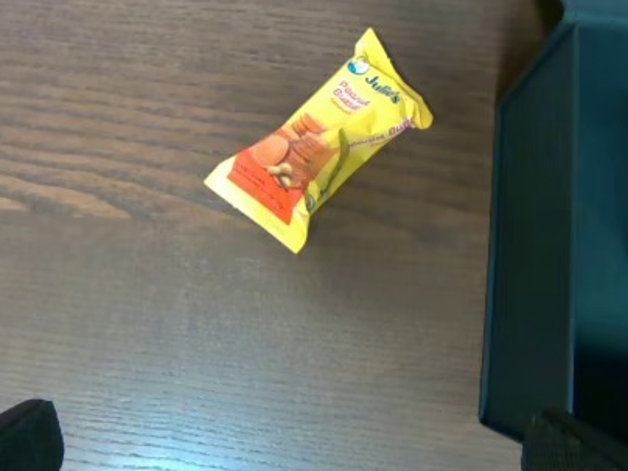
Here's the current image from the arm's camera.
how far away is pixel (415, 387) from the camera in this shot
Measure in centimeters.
Looks like 26.8 centimeters.
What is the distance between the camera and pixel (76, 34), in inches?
Estimated at 12.0 inches.
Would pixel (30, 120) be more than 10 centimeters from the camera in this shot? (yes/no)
Yes
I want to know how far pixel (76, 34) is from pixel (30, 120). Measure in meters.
Looks like 0.060 meters.
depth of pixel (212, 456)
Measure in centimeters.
25.7 centimeters.
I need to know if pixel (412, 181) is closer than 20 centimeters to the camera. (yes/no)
No
